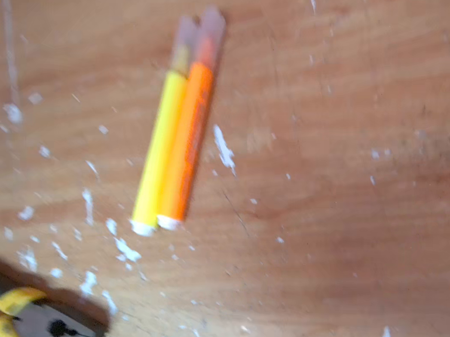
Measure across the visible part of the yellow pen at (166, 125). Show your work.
Real size: about 13.7 cm
Opposite edges: (140, 234), (193, 20)
Size in pixels = sqrt((193 - 140)^2 + (234 - 20)^2) = 220 px
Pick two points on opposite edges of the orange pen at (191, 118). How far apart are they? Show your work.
Real size: about 13.8 cm
Opposite edges: (167, 228), (216, 8)
Size in pixels = sqrt((216 - 167)^2 + (228 - 8)^2) = 225 px
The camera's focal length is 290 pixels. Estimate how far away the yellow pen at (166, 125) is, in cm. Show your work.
Distance from the camera = focal length * real size / size in pixels = 290 * 13.7 / 220 = 18.1 cm
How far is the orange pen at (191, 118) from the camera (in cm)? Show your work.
Distance from the camera = focal length * real size / size in pixels = 290 * 13.8 / 225 = 17.8 cm
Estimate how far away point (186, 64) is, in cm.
18.9
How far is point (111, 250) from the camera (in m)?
0.196
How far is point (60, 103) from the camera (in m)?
0.219
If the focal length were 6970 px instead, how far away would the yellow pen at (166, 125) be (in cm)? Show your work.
Distance from the camera = focal length * real size / size in pixels = 6970 * 13.7 / 220 = 434.0 cm
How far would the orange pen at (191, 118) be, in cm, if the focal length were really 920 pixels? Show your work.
Distance from the camera = focal length * real size / size in pixels = 920 * 13.8 / 225 = 56.4 cm
